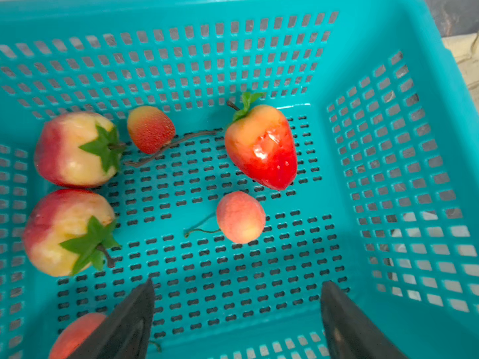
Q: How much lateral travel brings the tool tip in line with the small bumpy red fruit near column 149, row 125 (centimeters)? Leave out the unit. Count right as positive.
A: -6.9
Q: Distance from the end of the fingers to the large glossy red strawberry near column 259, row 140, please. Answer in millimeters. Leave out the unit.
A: 115
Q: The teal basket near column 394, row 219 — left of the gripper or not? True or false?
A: false
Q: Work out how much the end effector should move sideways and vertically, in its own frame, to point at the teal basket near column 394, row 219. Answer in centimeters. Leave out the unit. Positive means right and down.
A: 13.3, 2.6
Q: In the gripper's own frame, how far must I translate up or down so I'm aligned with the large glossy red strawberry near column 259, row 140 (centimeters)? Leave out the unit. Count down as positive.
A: -2.7
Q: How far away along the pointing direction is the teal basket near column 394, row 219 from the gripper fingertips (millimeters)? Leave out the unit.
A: 81
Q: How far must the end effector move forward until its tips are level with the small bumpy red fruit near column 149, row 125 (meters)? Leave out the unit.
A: 0.128
